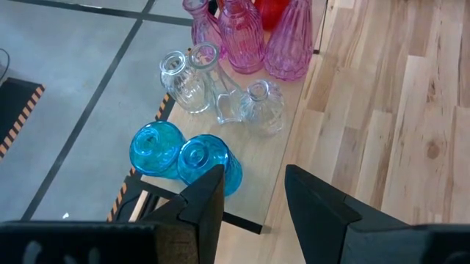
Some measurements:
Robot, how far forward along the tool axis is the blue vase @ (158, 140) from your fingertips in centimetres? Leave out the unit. 16.1
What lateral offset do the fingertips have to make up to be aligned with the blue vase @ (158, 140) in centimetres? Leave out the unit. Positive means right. -10.1
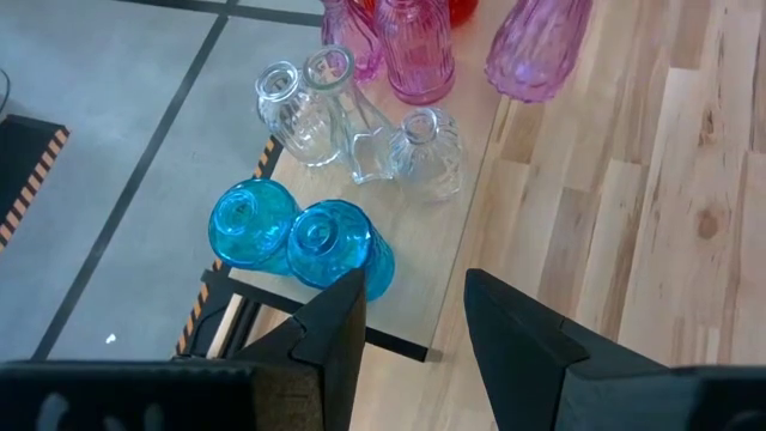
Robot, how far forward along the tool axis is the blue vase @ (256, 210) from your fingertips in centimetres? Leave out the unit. 16.3
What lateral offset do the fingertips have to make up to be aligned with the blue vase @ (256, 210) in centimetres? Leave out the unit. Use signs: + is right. -10.2
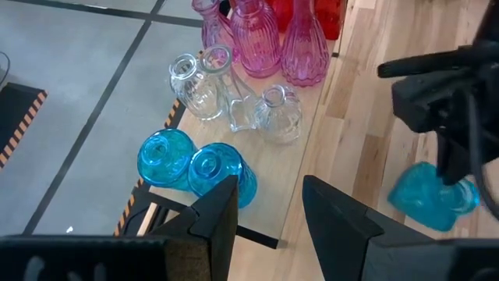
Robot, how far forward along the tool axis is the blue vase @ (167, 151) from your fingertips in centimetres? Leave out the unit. 16.0
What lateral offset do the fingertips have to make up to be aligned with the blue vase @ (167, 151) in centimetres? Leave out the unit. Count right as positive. -10.3
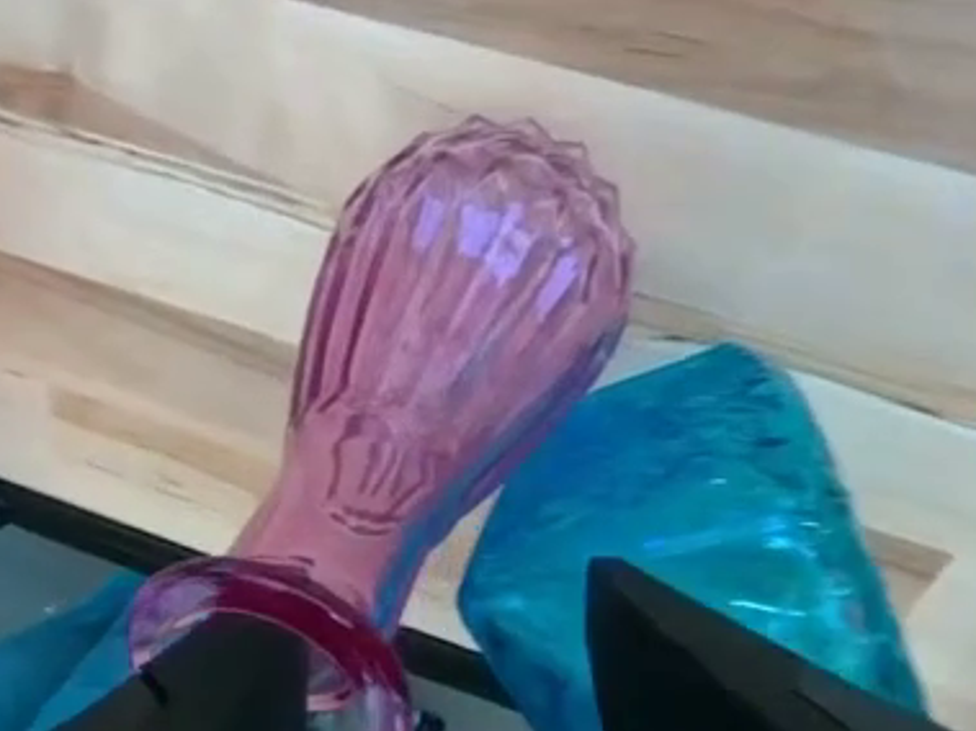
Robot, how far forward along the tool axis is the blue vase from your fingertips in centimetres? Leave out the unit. 4.1
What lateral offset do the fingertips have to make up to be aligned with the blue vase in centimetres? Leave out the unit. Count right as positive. 4.4
